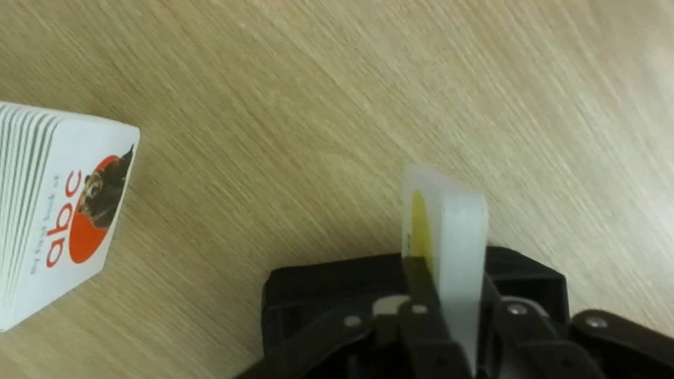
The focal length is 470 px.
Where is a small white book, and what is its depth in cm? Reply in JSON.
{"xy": [51, 156], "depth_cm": 18.2}
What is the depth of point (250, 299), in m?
0.303
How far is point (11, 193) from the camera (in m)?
0.182
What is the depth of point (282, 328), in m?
0.240
